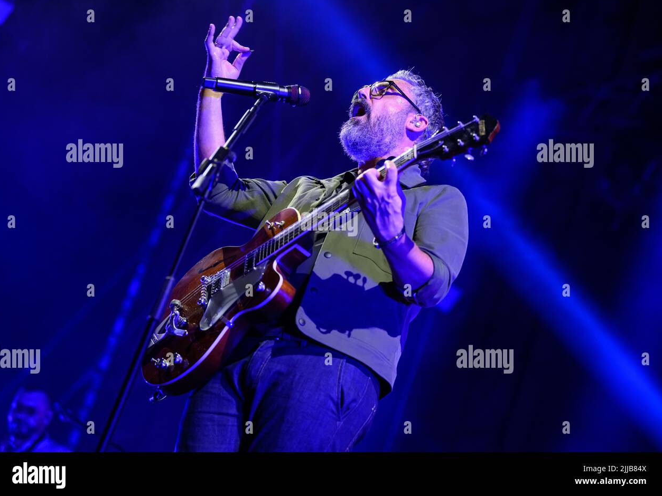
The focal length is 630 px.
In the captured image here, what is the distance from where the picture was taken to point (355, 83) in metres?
4.28

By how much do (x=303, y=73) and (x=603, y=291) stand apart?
2.42m

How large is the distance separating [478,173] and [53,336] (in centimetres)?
315

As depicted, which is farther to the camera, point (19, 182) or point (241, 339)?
point (19, 182)

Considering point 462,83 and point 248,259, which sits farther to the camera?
point 462,83

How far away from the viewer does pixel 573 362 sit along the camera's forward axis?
155 inches

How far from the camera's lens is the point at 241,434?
2266 mm

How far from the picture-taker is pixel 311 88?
4279 millimetres

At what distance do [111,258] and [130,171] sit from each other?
630mm

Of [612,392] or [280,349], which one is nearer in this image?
[280,349]

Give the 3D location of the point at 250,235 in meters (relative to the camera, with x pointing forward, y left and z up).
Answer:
(4.39, 0.56, 0.09)

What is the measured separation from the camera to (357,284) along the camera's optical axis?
233 cm

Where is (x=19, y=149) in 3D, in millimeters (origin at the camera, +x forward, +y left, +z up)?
(4453, 2214, 701)

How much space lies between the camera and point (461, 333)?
4175 millimetres

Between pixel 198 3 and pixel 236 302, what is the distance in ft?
9.52

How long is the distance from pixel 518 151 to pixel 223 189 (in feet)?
6.95

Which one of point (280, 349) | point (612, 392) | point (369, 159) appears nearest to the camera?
point (280, 349)

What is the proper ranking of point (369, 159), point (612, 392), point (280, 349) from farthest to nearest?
point (612, 392)
point (369, 159)
point (280, 349)

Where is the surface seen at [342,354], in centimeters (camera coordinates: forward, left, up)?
(223, -4, -38)

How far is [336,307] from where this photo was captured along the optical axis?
228 centimetres

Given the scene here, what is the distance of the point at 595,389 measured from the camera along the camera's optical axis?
3.86 meters

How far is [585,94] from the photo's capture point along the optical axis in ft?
13.0

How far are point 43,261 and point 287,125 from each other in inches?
78.7
